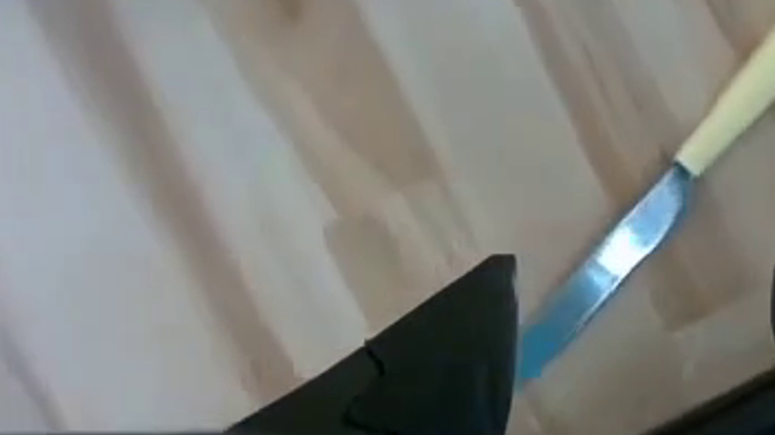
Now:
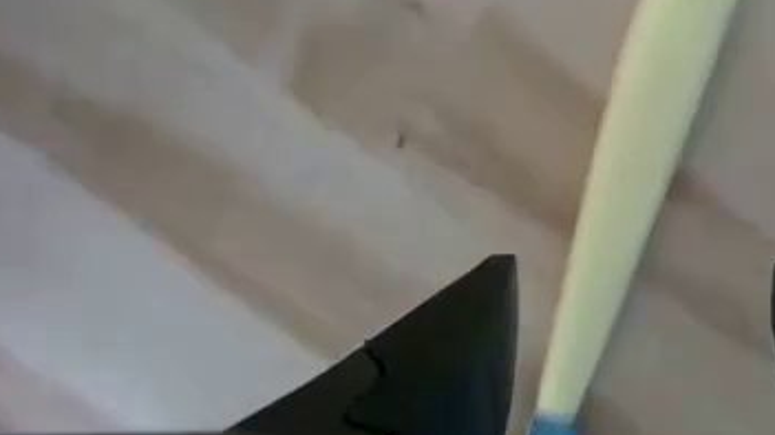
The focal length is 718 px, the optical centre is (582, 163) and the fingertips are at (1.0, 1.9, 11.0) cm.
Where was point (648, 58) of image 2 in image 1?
out of view
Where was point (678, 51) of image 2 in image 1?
out of view
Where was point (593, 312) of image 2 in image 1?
[739, 113]
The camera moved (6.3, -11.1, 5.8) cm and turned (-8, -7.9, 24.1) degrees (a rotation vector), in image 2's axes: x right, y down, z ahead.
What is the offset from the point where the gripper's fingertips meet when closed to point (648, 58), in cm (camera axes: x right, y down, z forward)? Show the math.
Match in image 1: out of view, so can't triangulate
Estimated depth ≈ 15.4 cm
Right of the camera = (x - centre x) * depth / focal length = (648 - 582) * 15.4 / 718 = 1.4 cm
Down from the camera = (y - centre y) * depth / focal length = (58 - 163) * 15.4 / 718 = -2.3 cm
From the fingertips = (right, down, depth) - fingertips = (1.4, -2.3, 15.4) - (1.0, 1.9, 11.0) = (0.4, -4.2, 4.4) cm
Between the fingers? no
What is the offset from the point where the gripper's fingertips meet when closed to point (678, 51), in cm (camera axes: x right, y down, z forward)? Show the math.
Match in image 1: out of view, so can't triangulate
Estimated depth ≈ 15.4 cm
Right of the camera = (x - centre x) * depth / focal length = (678 - 582) * 15.4 / 718 = 2.1 cm
Down from the camera = (y - centre y) * depth / focal length = (51 - 163) * 15.4 / 718 = -2.4 cm
From the fingertips = (right, down, depth) - fingertips = (2.1, -2.4, 15.4) - (1.0, 1.9, 11.0) = (1.1, -4.3, 4.4) cm
Between the fingers? no
